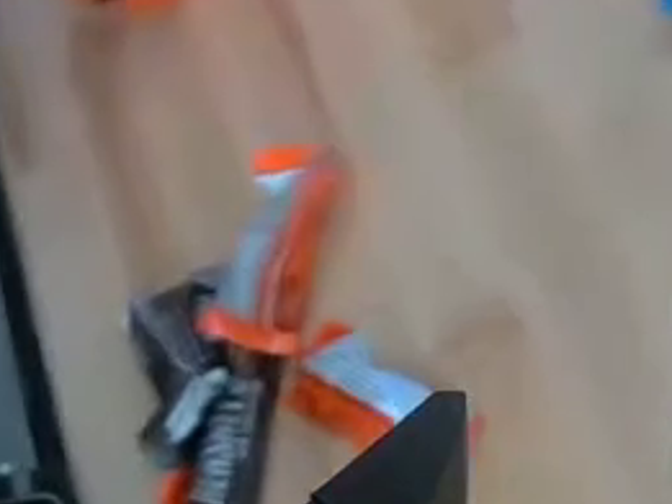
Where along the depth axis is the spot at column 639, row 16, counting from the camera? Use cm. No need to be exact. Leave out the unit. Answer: 27
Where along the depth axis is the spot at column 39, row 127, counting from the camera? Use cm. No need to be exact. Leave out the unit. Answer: 46
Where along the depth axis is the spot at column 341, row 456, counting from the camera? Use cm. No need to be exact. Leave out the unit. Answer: 32
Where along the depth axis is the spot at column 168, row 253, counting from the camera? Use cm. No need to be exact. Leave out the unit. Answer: 39
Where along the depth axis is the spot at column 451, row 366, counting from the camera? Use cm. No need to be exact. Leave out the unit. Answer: 30
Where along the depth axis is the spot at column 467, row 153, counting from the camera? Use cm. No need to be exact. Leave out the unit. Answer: 31
